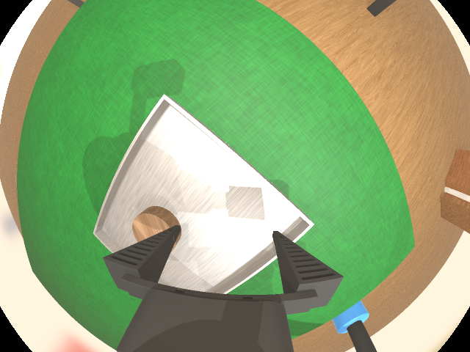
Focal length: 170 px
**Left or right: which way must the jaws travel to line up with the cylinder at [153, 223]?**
left

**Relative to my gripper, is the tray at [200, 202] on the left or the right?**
left

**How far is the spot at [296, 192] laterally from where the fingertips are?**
right 0.071 m

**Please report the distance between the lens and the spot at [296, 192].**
0.165 m

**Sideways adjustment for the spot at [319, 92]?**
right 0.095 m

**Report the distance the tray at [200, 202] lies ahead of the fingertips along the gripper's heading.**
0.024 m

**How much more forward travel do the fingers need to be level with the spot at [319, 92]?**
0.029 m

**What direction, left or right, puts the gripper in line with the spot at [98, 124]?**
left

